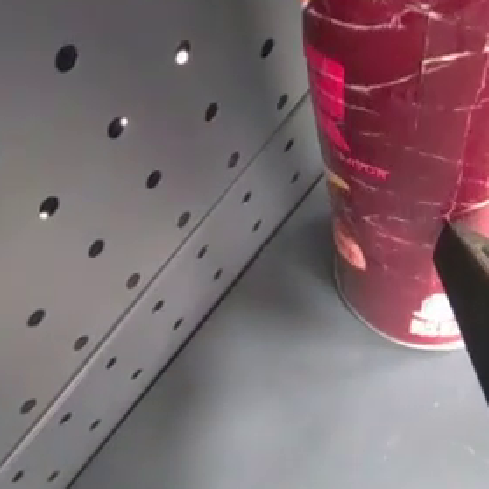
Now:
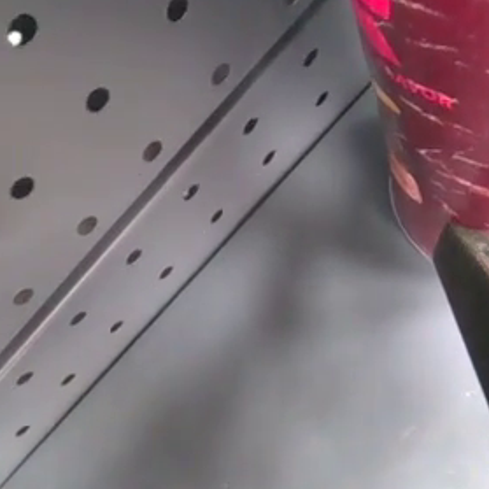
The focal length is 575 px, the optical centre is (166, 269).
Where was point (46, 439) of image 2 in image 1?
out of view
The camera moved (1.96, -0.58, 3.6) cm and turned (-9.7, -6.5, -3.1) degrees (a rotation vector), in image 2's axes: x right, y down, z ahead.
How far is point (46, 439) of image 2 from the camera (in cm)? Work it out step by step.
Same point in image 1: out of view, so can't triangulate
Estimated depth ~ 20.3 cm
